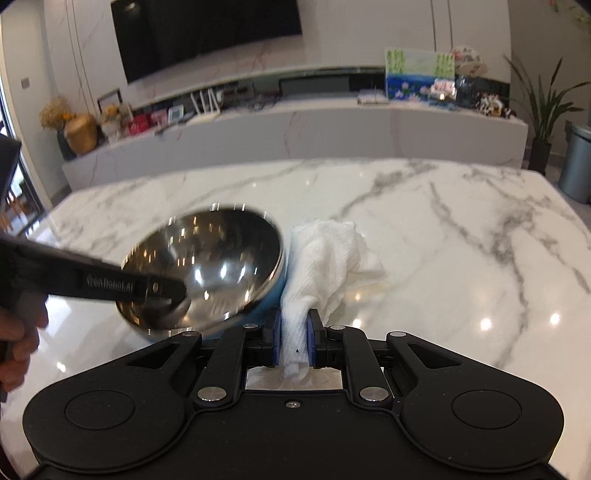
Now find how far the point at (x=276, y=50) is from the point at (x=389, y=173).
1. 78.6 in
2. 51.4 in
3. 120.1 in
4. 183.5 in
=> 2.
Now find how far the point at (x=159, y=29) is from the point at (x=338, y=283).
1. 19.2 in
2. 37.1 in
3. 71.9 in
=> 3.
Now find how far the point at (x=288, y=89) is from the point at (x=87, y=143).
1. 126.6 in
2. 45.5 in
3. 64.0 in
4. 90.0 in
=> 3.
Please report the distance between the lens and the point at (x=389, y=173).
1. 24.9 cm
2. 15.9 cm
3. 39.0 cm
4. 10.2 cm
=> 3.
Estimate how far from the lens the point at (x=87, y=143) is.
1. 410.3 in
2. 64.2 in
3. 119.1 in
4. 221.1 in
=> 2.
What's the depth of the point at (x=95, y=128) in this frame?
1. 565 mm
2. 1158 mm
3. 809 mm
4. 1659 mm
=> 4.
